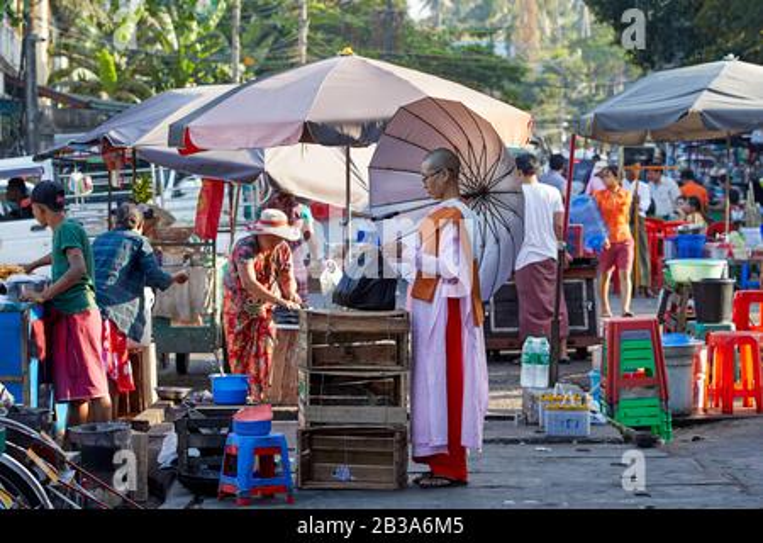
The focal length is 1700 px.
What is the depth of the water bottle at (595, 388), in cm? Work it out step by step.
Opposite edges: (594, 369), (596, 402)
Physical size ≈ 25.2 cm
Apparent size = sqrt((596 - 594)^2 + (402 - 369)^2) = 33 px
Depth = focal length * physical size / apparent size = 1700 * 25.2 / 33 = 1298.2 cm
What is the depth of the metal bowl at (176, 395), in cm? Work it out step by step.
Opposite edges: (156, 390), (192, 392)
Physical size ≈ 27.6 cm
Apparent size = sqrt((192 - 156)^2 + (392 - 390)^2) = 36 px
Depth = focal length * physical size / apparent size = 1700 * 27.6 / 36 = 1303.3 cm
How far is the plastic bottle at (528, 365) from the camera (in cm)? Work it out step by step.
Opposite edges: (528, 337), (526, 388)
Physical size ≈ 39.7 cm
Apparent size = sqrt((528 - 526)^2 + (388 - 337)^2) = 51 px
Depth = focal length * physical size / apparent size = 1700 * 39.7 / 51 = 1323.3 cm
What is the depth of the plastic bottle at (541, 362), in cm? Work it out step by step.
Opposite edges: (542, 337), (542, 388)
Physical size ≈ 39.7 cm
Apparent size = 388 - 337 = 51 px
Depth = focal length * physical size / apparent size = 1700 * 39.7 / 51 = 1323.3 cm
